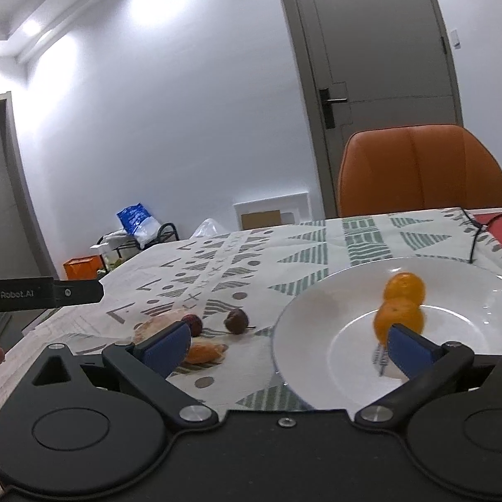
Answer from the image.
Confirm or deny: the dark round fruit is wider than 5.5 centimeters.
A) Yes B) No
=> B)
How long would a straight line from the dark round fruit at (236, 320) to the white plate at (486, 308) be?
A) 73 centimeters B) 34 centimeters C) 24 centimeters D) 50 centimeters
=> C)
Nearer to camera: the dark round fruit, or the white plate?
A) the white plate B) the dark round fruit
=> A)
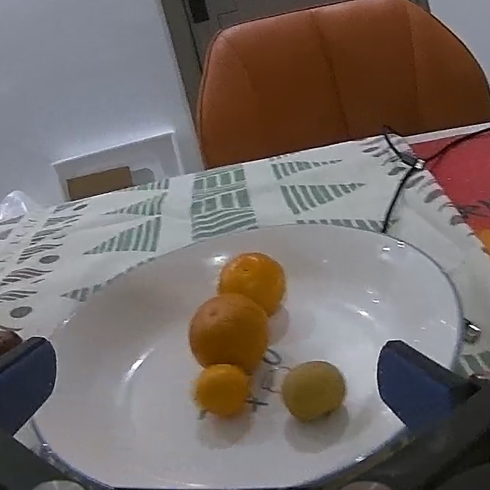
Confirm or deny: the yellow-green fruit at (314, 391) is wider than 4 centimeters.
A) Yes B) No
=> B)
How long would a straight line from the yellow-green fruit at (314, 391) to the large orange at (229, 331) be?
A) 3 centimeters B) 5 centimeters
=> B)
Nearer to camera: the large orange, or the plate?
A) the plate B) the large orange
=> A)
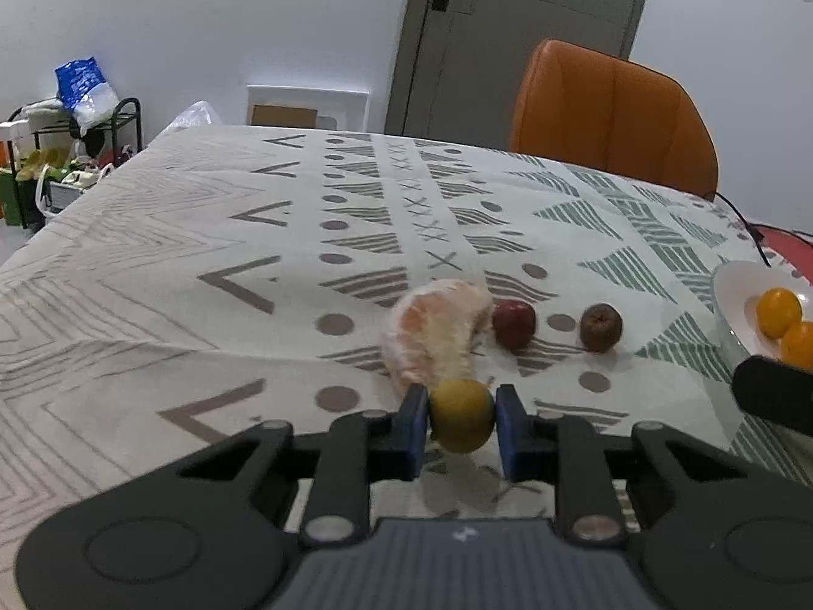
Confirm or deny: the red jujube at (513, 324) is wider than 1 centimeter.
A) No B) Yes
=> B)
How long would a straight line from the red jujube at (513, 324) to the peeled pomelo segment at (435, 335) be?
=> 4 centimeters
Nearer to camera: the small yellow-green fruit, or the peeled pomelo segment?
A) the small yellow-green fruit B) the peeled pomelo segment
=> A)
